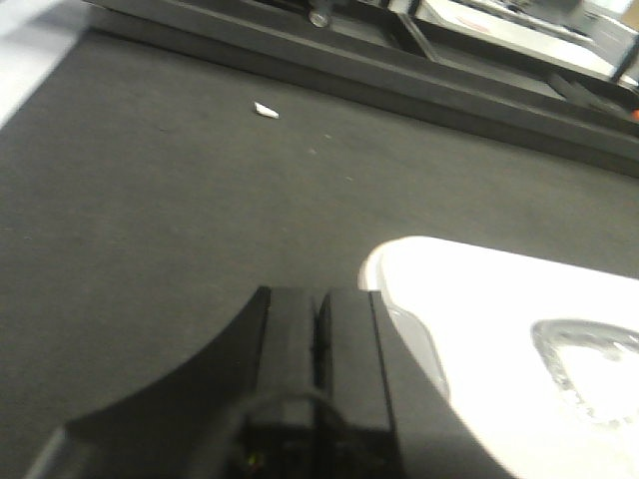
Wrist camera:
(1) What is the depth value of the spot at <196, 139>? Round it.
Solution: 70 cm
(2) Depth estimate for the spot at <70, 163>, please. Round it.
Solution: 57 cm
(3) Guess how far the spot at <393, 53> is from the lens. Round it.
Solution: 105 cm
